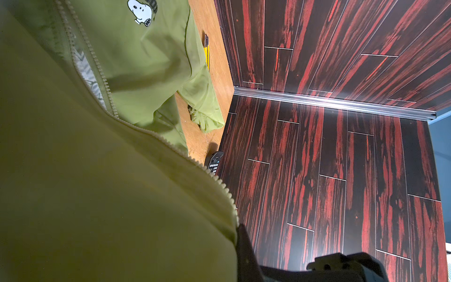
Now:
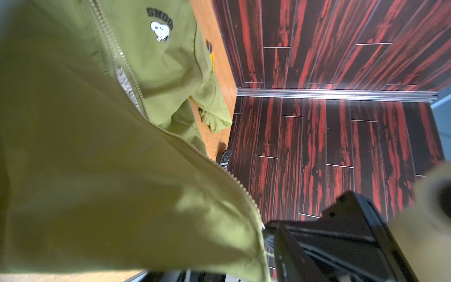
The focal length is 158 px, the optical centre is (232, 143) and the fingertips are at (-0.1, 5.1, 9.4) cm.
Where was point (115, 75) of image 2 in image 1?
[72, 59]
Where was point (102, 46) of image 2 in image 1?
[54, 20]
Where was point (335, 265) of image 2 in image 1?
out of view
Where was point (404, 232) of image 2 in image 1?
out of view
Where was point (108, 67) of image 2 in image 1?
[62, 48]
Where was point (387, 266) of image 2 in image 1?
out of view
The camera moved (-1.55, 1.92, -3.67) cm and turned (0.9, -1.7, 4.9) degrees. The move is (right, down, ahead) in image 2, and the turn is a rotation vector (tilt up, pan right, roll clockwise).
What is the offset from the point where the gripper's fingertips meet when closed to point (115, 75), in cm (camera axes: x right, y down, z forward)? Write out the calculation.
Same point in image 1: (72, 59)
Lens distortion: small
With the camera's turn undone = (72, 59) rotated by (-0.9, 1.7, -4.9) degrees = (76, 78)
Parallax in x = 76 − 115 = -39 px
Pixels from centre = 76 − 232 = -156 px
Depth = (focal length × move right − pixels from centre × move ahead) / parallax = (158 × (-1.55) − (-156) × (-3.67)) / (-39) = (-244.9 − 572.52) / (-39) = -817.42 / (-39) = 21.0 cm
Right of the camera ≈ -15.6 cm
Down from the camera ≈ -8.5 cm
Offset = (right, down, depth) − fingertips = (-15.6, -8.5, 21.0) − (-0.1, 5.1, 9.4) = (-15.5, -13.6, 11.6) cm
Between the fingers? no
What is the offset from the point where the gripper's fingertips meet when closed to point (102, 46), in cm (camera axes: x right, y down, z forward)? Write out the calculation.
Same point in image 1: (54, 20)
Lens distortion: small
With the camera's turn undone = (54, 20) rotated by (-0.9, 1.7, -4.9) degrees = (57, 43)
Parallax in x = 57 − 102 = -45 px
Pixels from centre = 57 − 232 = -175 px
Depth = (focal length × move right − pixels from centre × move ahead) / parallax = (158 × (-1.55) − (-175) × (-3.67)) / (-45) = (-244.9 − 642.25) / (-45) = -887.15 / (-45) = 19.7 cm
Right of the camera ≈ -16.3 cm
Down from the camera ≈ -11.3 cm
Offset = (right, down, depth) − fingertips = (-16.3, -11.3, 19.7) − (-0.1, 5.1, 9.4) = (-16.2, -16.4, 10.3) cm
Between the fingers? no
